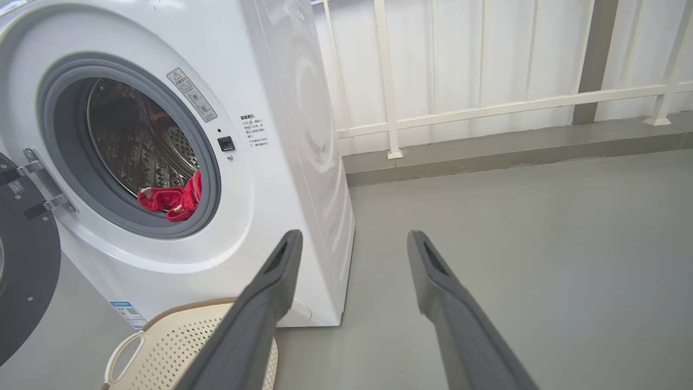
Compared with pixel (473, 69), is pixel (132, 359) farther from the camera?
Answer:
No
Compared with pixel (390, 19), is pixel (570, 345) farther from the camera?
Answer:
No
Compared with pixel (135, 220), is pixel (450, 83) farther from the camera?
Answer:
Yes
Checking: how far is pixel (446, 63) from my camera right now?
Answer:
The scene depth at pixel (446, 63) is 106.8 centimeters.
